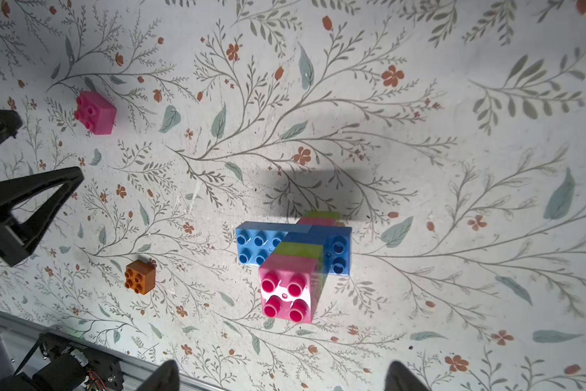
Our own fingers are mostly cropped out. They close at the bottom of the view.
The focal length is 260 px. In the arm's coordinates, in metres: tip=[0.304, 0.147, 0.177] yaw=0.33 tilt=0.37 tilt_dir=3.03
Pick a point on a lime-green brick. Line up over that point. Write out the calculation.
Lime-green brick: pixel (332, 215)
Where the gripper would land: (335, 255)
Error right in the picture ≈ -0.014 m
Error up in the picture ≈ 0.012 m
Picture right, in the arm's axes = (cos(yaw), sin(yaw)) = (cos(0.33), sin(0.33)) = (0.946, 0.324)
Picture up, in the arm's axes = (-sin(yaw), cos(yaw)) = (-0.324, 0.946)
Move = error right × picture right + error up × picture up = -0.014 × (0.946, 0.324) + 0.012 × (-0.324, 0.946) = (-0.017, 0.007) m
Goal = tip + move = (0.304, 0.147) + (-0.017, 0.007) = (0.287, 0.154) m
Length of the move = √((-0.017)² + 0.007²) = 0.018 m
Lined up before the move (within 0.02 m)? 0.018 < 0.02, so yes
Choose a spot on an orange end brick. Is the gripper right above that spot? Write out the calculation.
Orange end brick: pixel (139, 274)
Where the gripper would land: (335, 255)
Error right in the picture ≈ -0.258 m
Error up in the picture ≈ -0.083 m
Picture right, in the arm's axes = (cos(yaw), sin(yaw)) = (cos(0.33), sin(0.33)) = (0.946, 0.324)
Picture up, in the arm's axes = (-sin(yaw), cos(yaw)) = (-0.324, 0.946)
Move = error right × picture right + error up × picture up = -0.258 × (0.946, 0.324) + (-0.083) × (-0.324, 0.946) = (-0.217, -0.162) m
Goal = tip + move = (0.304, 0.147) + (-0.217, -0.162) = (0.087, -0.015) m
Length of the move = √((-0.217)² + (-0.162)²) = 0.271 m
Lined up (within 0.02 m)? 0.271 ≥ 0.02, so no
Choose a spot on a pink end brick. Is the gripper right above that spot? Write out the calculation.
Pink end brick: pixel (96, 111)
Where the gripper would land: (335, 255)
Error right in the picture ≈ -0.271 m
Error up in the picture ≈ 0.101 m
Picture right, in the arm's axes = (cos(yaw), sin(yaw)) = (cos(0.33), sin(0.33)) = (0.946, 0.324)
Picture up, in the arm's axes = (-sin(yaw), cos(yaw)) = (-0.324, 0.946)
Move = error right × picture right + error up × picture up = -0.271 × (0.946, 0.324) + 0.101 × (-0.324, 0.946) = (-0.289, 0.008) m
Goal = tip + move = (0.304, 0.147) + (-0.289, 0.008) = (0.015, 0.155) m
Length of the move = √((-0.289)² + 0.008²) = 0.289 m
Lined up (within 0.02 m)? 0.289 ≥ 0.02, so no
